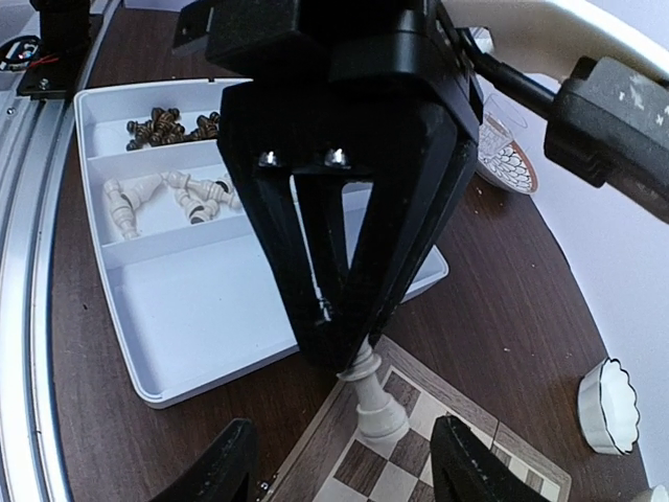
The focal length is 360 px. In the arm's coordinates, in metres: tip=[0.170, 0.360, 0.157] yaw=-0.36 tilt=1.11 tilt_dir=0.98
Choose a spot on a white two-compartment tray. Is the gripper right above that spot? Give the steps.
White two-compartment tray: at (201, 319)
Going straight down, the gripper lands at: (249, 456)
Error right in the picture ≈ -0.045 m
Error up in the picture ≈ 0.088 m
Picture right, in the arm's axes = (cos(yaw), sin(yaw)) = (cos(-0.36), sin(-0.36)) = (0.936, -0.352)
Picture up, in the arm's axes = (-sin(yaw), cos(yaw)) = (0.352, 0.936)
Move = error right · picture right + error up · picture up = -0.045 · (0.936, -0.352) + 0.088 · (0.352, 0.936) = (-0.011, 0.098) m
New position = tip + move = (0.170, 0.360) + (-0.011, 0.098) = (0.159, 0.458) m
Distance to move = √((-0.011)² + 0.098²) = 0.099 m
Lined up (within 0.02 m)? 0.099 ≥ 0.02, so no
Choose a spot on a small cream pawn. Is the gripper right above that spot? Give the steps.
Small cream pawn: at (121, 211)
Going straight down, the gripper lands at: (249, 456)
Error right in the picture ≈ -0.124 m
Error up in the picture ≈ 0.148 m
Picture right, in the arm's axes = (cos(yaw), sin(yaw)) = (cos(-0.36), sin(-0.36)) = (0.936, -0.352)
Picture up, in the arm's axes = (-sin(yaw), cos(yaw)) = (0.352, 0.936)
Move = error right · picture right + error up · picture up = -0.124 · (0.936, -0.352) + 0.148 · (0.352, 0.936) = (-0.064, 0.182) m
New position = tip + move = (0.170, 0.360) + (-0.064, 0.182) = (0.106, 0.542) m
Distance to move = √((-0.064)² + 0.182²) = 0.193 m
Lined up (within 0.02 m)? 0.193 ≥ 0.02, so no
